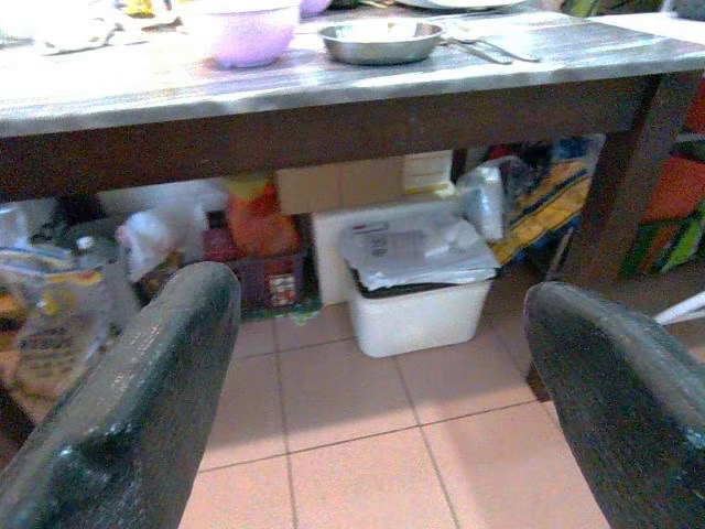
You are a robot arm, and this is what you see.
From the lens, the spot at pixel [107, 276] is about 985 millimetres away.
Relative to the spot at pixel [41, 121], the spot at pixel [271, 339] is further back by 760 millimetres.
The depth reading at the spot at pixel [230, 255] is 1141 millimetres.
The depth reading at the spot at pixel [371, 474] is 882 millimetres.
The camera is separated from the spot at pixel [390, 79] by 481 millimetres.
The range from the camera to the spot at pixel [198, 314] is 77 millimetres.
